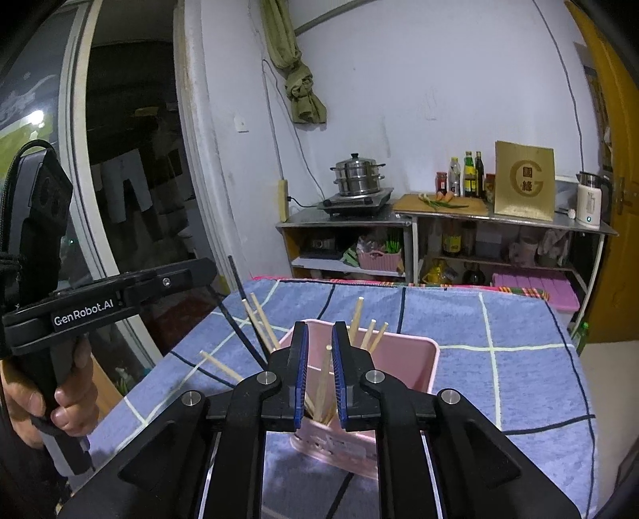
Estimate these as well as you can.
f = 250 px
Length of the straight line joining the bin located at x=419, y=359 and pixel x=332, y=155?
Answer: I'd say 1.57 meters.
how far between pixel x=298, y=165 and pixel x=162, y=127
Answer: Somewhere around 2.11 meters.
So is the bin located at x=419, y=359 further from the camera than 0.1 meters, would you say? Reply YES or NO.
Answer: YES
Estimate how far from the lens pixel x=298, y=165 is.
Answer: Around 1.46 meters.
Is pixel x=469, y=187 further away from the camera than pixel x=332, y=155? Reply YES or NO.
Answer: NO
